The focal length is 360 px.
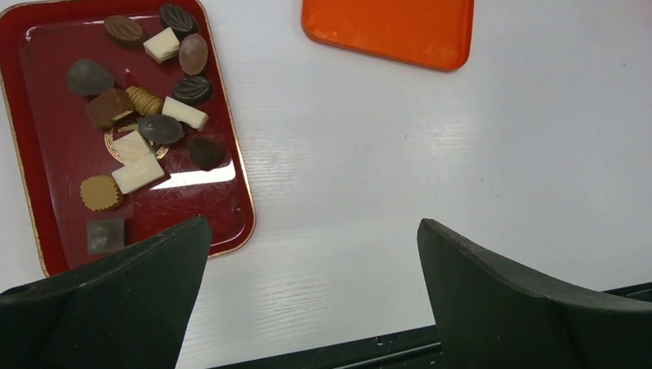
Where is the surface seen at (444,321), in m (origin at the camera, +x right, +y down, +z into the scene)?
(0.039, 0.045, 0.117)

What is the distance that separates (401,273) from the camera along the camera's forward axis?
14.07 inches

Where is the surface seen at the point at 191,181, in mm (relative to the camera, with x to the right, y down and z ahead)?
(-120, -3, 319)

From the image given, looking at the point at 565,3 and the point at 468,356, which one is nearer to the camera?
the point at 468,356

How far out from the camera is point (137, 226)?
30.5 centimetres

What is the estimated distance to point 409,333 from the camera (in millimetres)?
355

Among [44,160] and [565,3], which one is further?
[565,3]

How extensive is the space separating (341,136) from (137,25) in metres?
0.21

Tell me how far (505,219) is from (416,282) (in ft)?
0.41

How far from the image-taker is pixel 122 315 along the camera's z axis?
8.6 cm

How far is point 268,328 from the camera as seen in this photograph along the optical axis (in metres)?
0.33

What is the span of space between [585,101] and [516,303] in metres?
0.47

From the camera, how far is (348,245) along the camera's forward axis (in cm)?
34.8

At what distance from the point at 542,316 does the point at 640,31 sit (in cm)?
58.2

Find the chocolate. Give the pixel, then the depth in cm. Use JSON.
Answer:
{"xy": [160, 128], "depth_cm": 29.8}

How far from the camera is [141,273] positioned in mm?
95

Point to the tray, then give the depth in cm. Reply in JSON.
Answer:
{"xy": [46, 189], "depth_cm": 29.1}

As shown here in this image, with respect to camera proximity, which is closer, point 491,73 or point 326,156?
point 326,156

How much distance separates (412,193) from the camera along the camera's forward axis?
0.37 metres
